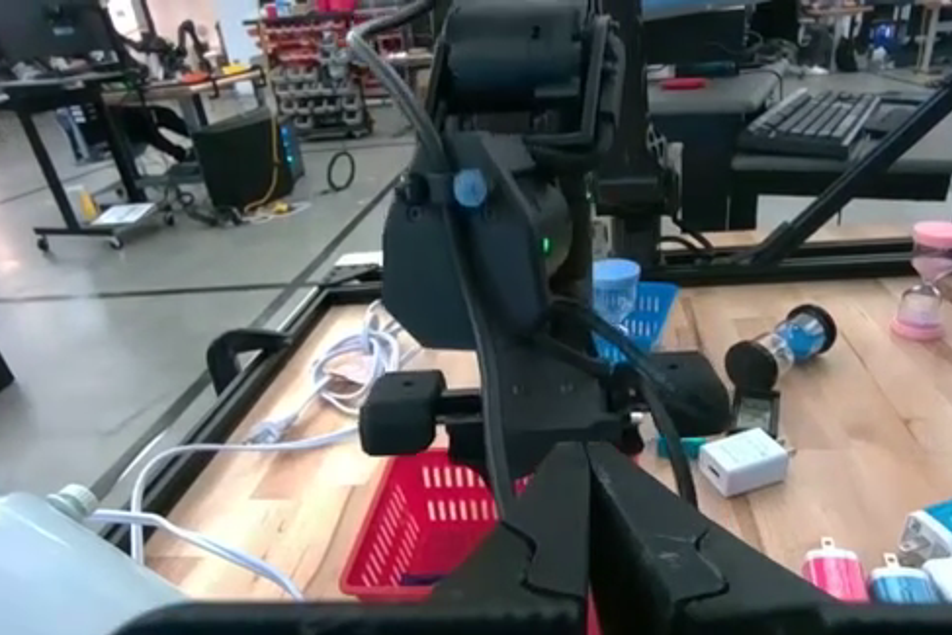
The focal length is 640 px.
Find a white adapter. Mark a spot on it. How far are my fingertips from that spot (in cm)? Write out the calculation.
Where the fingertips would meet: at (590, 468), depth ≈ 11.0 cm
White adapter: at (745, 460), depth ≈ 41.6 cm
Ahead = object depth - fingertip depth = 41.6 - 11.0 = 30.6 cm
Right of the fingertips ≈ 13.1 cm
Down from the fingertips ≈ 4.8 cm
Total distance = √(ahead² + right² + down²) = √(30.6² + 13.1² + 4.8²) = 33.6 cm
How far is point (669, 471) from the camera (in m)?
0.445
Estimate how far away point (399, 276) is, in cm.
22.7
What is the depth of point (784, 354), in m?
0.516
